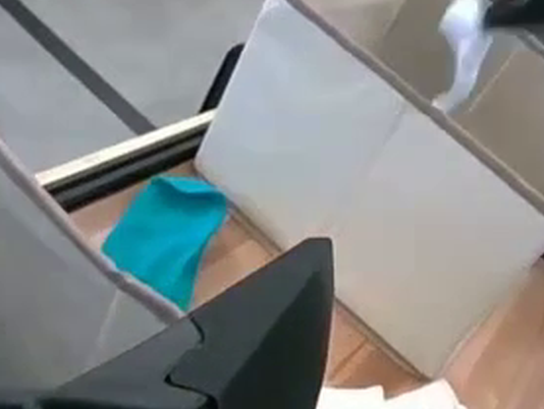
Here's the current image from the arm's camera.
The spot at pixel column 140, row 321 is how far from the camera? (Unit: m) No need to be exact.
Answer: 0.26 metres.
What depth would a depth sensor at the camera report for the spot at pixel column 93, row 36? (Unit: m) No need to be exact.
Answer: 2.18 metres.
i need the depth for the spot at pixel column 531, row 350
(Unit: m) No need to be exact.
Answer: 0.61 metres.
Would you say the spot at pixel column 128, row 150 is behind the spot at pixel column 452, row 140, depth-wise, from the camera's view? Answer yes or no.
Answer: Yes.
Camera-to-spot at pixel column 193, row 144 range? (Unit: m) No need to be exact.
Answer: 0.61 metres.
